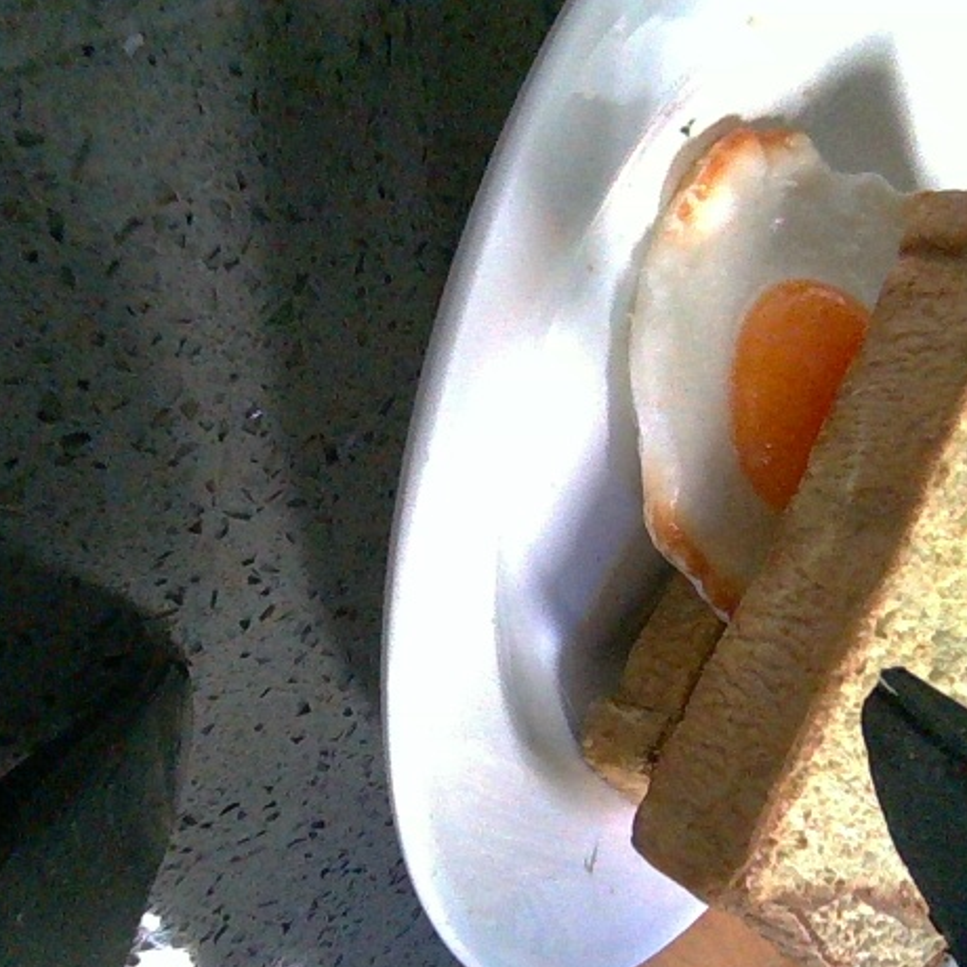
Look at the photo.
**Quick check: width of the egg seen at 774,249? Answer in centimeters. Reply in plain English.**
Measured across, the egg seen at 774,249 comes to 3.5 cm.

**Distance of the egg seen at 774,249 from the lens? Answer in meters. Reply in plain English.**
Seen from the camera, the egg seen at 774,249 lies at a depth of 0.143 m.

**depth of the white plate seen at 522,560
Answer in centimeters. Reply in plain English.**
From where the picture was taken, the white plate seen at 522,560 is about 13.7 cm away.

